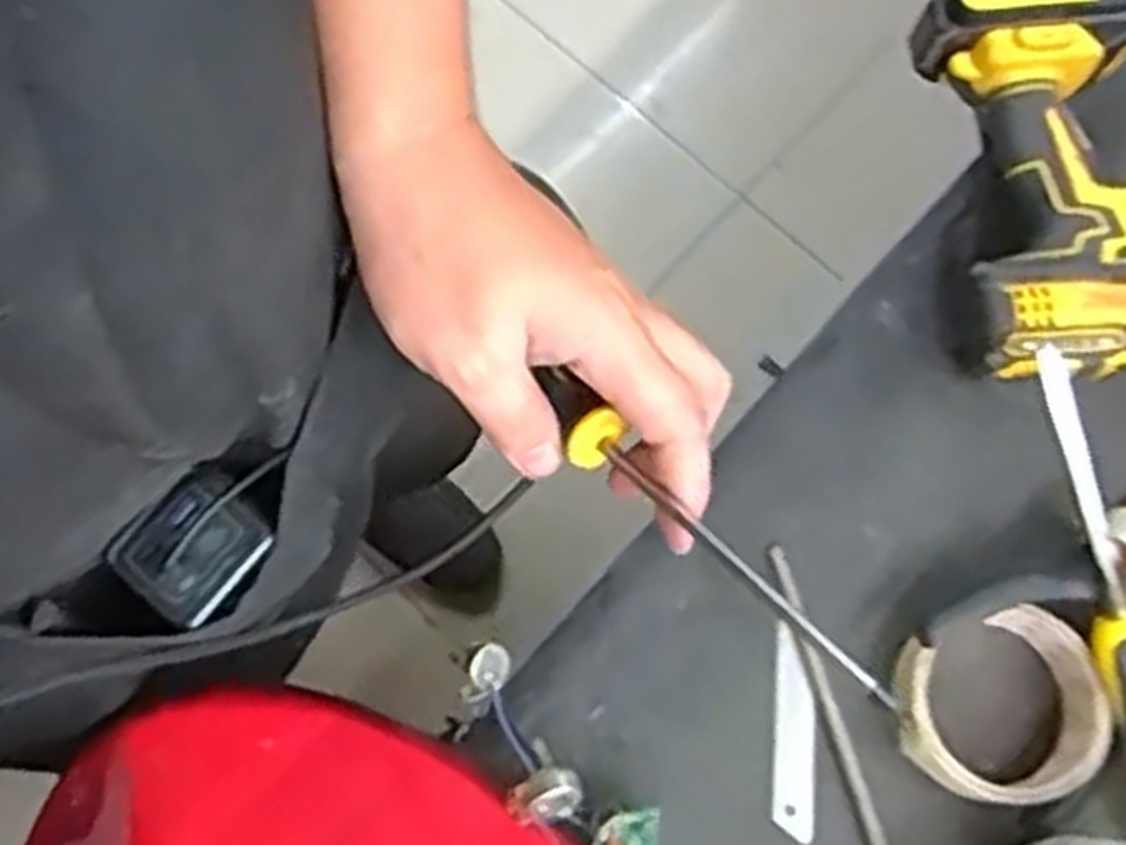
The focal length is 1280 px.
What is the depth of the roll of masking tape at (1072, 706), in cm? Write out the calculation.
Edge pixels: (896, 717), (1112, 717)
Real span ≈ 9.9 cm
Span in the image = 1112 - 896 = 216 px
Distance from the camera = focal length * real span / span in the image = 1280 * 9.9 / 216 = 58.7 cm
